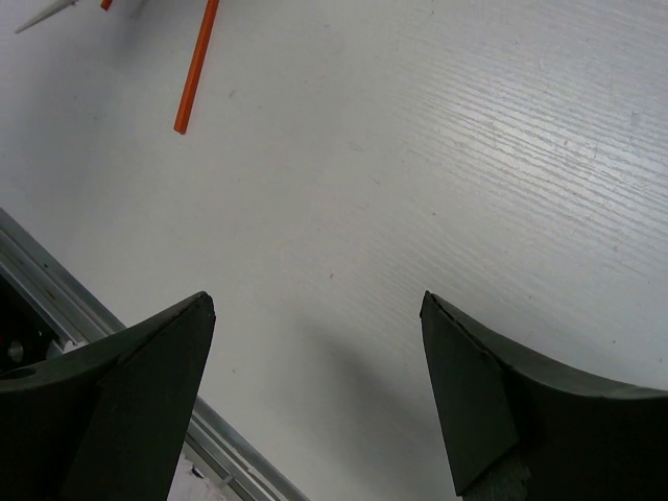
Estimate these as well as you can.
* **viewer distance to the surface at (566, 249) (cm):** 20
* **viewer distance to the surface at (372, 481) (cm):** 24
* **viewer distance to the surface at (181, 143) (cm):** 30
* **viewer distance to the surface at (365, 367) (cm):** 24
